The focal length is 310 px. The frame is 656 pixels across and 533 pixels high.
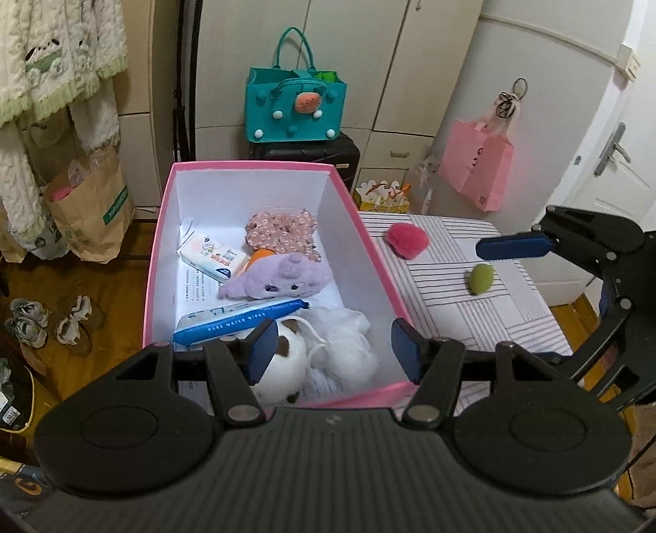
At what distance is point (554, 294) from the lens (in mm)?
1317

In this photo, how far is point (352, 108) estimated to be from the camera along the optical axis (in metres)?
1.081

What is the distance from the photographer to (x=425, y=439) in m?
0.049

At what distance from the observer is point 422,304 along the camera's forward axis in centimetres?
40.0

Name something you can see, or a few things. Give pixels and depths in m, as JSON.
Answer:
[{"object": "blue wipes pack", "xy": [242, 320], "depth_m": 0.248}, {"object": "green ball", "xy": [482, 279], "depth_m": 0.424}, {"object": "tissue pack", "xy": [213, 256], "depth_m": 0.347}, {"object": "purple plush", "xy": [279, 279], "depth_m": 0.289}, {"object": "pink box", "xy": [160, 246], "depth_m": 0.249}, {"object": "red pompom", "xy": [406, 240], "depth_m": 0.441}]

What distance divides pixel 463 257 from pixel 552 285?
1.156m

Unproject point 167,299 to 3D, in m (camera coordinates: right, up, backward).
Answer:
(-0.157, -0.044, -0.261)

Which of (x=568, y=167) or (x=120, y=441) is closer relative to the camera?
(x=120, y=441)

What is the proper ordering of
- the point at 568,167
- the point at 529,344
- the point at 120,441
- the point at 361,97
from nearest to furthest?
the point at 120,441 → the point at 529,344 → the point at 568,167 → the point at 361,97

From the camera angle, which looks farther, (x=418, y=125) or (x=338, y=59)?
(x=418, y=125)

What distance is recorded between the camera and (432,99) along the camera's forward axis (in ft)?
3.754

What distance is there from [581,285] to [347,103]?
161.4cm

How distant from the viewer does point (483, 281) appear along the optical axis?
1.388ft

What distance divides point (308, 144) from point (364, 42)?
0.437 m

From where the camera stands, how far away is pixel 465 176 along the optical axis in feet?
3.471

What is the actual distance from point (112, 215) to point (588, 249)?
1155 millimetres

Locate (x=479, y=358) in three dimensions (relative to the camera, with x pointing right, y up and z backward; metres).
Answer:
(0.049, -0.035, -0.089)

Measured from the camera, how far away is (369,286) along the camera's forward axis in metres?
0.301
